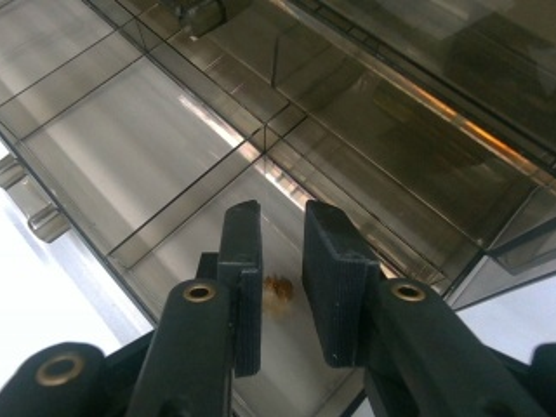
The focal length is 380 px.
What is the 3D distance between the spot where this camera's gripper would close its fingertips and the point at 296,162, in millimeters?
37

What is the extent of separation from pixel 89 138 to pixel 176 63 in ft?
0.155

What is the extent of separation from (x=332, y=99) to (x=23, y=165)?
93 mm

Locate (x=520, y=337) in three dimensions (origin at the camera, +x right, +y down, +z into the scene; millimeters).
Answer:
(77, 41, 128)

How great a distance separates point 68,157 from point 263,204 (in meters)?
0.077

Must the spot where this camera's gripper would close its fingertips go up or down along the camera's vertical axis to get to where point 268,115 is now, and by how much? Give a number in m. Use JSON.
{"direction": "up", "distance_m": 0.041}

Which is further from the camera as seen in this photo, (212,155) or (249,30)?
(212,155)

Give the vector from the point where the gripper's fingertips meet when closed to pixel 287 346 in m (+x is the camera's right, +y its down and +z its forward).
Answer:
(0.005, 0.036, 0.005)

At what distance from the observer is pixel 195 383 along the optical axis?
0.171 feet

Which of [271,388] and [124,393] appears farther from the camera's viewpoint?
[271,388]

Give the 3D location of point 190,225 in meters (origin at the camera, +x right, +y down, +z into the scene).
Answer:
(-0.031, 0.006, 0.130)

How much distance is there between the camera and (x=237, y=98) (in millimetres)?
143

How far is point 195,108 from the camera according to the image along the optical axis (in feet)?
0.491

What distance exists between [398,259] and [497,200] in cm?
5.0

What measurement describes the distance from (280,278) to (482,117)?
7.5 cm

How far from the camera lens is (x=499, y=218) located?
0.280ft

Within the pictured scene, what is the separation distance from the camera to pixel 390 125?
0.297 ft

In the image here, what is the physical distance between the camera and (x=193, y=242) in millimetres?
128

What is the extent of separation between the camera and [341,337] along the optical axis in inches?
2.77

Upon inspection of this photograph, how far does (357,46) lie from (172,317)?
0.214 ft

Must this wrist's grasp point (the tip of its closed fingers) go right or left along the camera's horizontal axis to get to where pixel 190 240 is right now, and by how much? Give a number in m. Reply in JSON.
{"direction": "left", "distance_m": 0.028}

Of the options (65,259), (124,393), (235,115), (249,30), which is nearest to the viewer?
(124,393)

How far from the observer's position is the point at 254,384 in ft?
0.368

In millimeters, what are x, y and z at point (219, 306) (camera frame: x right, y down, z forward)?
(-11, 18, 68)

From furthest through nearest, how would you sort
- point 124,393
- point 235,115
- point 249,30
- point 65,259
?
point 235,115
point 65,259
point 249,30
point 124,393

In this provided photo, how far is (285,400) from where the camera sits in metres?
0.111
